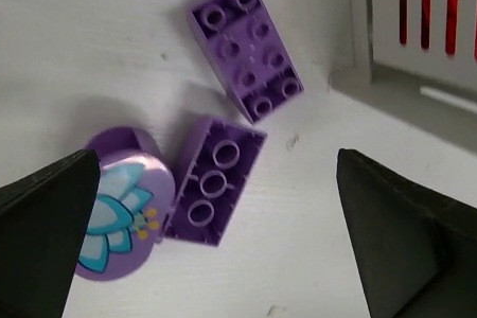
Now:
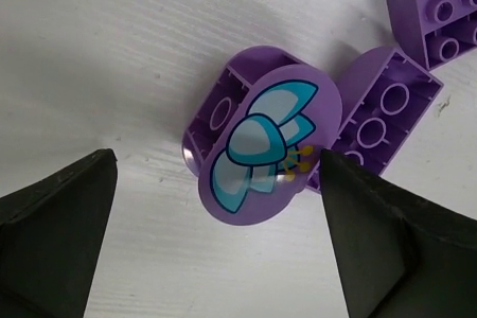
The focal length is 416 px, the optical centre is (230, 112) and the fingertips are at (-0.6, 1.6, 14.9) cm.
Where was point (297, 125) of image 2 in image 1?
[136, 196]
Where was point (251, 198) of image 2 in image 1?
[114, 258]
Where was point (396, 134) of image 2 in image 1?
[238, 179]
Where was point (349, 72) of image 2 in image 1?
[189, 135]
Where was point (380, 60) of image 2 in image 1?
[202, 129]
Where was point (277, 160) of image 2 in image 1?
[126, 225]
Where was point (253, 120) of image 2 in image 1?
[98, 199]
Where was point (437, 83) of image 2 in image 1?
[259, 135]
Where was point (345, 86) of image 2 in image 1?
[185, 149]
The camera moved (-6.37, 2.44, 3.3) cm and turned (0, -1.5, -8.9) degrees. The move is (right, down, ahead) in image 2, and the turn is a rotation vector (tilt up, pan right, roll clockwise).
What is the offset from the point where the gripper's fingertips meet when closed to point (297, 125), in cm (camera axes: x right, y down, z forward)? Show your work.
In image 1: (136, 196)
Lens distortion: small
Corrected for the turn = (136, 196) rotated by (0, 1.5, 8.9) degrees = (136, 181)
Shift in x = 136 - 297 = -161 px
Pixels from centre = 136 - 230 = -94 px
Depth = (focal length · move right - pixels from centre · move ahead) / shift = (416 · (-6.37) - (-94) · 3.3) / (-161) = (-2649.92 - (-310.2)) / (-161) = -2339.72 / (-161) = 14.5 cm
Right of the camera = (x - centre x) · depth / focal length = (297 - 230) · 14.5 / 416 = 2.3 cm
Down from the camera = (y - centre y) · depth / focal length = (125 - 112) · 14.5 / 416 = 0.5 cm
From the fingertips = (right, down, depth) - fingertips = (2.3, 0.5, 14.5) - (-0.6, 1.6, 14.9) = (2.9, -1.1, -0.4) cm
Between the fingers? maybe
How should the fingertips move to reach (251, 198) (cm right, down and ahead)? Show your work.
In image 1: (114, 258)
Lens distortion: small
Corrected for the turn = (114, 258) rotated by (0, 1.5, 8.9) degrees = (105, 238)
Shift in x = 105 - 251 = -146 px
Pixels from centre = 105 - 230 = -125 px
Depth = (focal length · move right - pixels from centre · move ahead) / shift = (416 · (-6.37) - (-125) · 3.3) / (-146) = (-2649.92 - (-412.5)) / (-146) = -2237.42 / (-146) = 15.3 cm
Right of the camera = (x - centre x) · depth / focal length = (251 - 230) · 15.3 / 416 = 0.8 cm
Down from the camera = (y - centre y) · depth / focal length = (198 - 112) · 15.3 / 416 = 3.2 cm
From the fingertips = (right, down, depth) - fingertips = (0.8, 3.2, 15.3) - (-0.6, 1.6, 14.9) = (1.4, 1.6, 0.4) cm
Between the fingers? maybe
